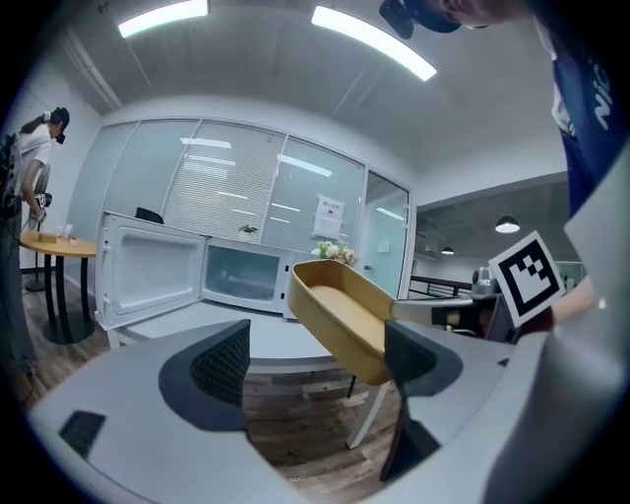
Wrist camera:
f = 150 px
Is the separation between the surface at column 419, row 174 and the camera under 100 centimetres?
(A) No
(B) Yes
(A)
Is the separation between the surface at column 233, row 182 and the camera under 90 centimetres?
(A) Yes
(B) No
(B)
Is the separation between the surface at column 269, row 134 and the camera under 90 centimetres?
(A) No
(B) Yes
(A)
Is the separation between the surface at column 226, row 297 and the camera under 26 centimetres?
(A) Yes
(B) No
(B)
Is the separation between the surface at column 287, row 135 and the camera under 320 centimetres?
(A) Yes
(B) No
(A)
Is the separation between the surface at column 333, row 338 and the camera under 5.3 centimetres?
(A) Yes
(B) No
(B)
